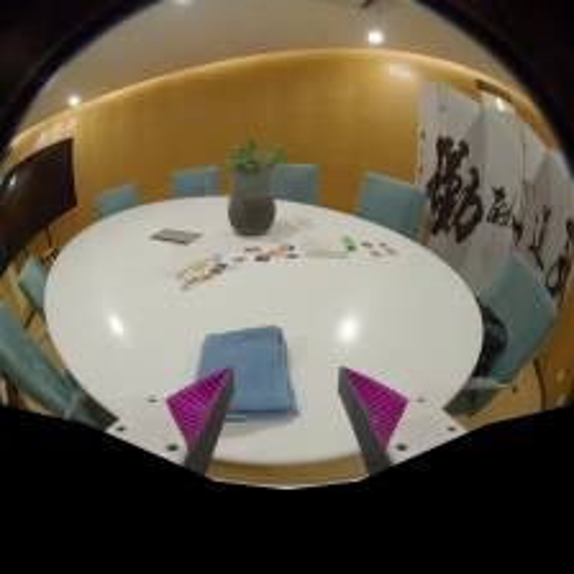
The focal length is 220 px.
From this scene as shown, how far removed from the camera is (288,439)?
0.30 metres

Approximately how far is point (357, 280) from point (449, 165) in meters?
1.23

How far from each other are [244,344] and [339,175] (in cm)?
270.6

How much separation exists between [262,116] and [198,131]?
930mm

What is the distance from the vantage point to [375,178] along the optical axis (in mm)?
1354

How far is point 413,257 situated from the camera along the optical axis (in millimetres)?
815

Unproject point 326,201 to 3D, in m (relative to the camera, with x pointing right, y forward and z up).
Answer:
(0.516, 2.773, 1.117)

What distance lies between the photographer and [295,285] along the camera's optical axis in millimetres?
643

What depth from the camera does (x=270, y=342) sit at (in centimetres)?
42.4

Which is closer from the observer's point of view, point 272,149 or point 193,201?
point 272,149

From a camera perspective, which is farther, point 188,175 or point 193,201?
point 188,175

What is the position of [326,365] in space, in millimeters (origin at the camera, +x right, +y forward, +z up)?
(78, 424, -157)

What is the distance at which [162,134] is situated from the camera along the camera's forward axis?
2.29 m

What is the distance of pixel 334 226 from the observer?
103.4 centimetres

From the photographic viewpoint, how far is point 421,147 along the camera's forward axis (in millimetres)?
1247

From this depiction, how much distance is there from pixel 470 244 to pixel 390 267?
4.111 ft

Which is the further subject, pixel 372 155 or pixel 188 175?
pixel 372 155

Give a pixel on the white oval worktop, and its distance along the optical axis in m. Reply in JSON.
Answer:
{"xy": [129, 308], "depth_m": 0.539}
